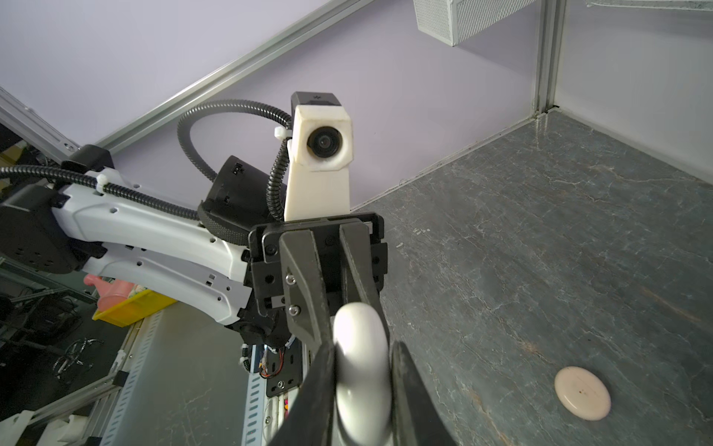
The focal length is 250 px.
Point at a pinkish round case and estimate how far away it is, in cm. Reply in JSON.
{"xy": [582, 393], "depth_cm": 28.8}
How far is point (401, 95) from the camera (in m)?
0.579
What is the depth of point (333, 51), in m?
0.501
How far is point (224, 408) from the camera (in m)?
0.470
